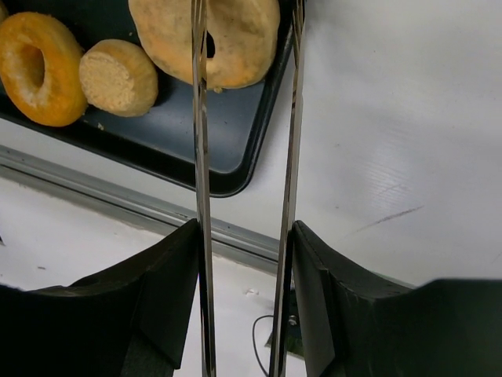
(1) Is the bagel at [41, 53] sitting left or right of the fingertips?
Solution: left
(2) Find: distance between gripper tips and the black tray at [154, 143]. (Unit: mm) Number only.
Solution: 200
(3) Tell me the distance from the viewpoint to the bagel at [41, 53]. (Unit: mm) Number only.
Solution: 272
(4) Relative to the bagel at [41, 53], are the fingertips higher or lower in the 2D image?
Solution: lower
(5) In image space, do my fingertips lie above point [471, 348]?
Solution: yes
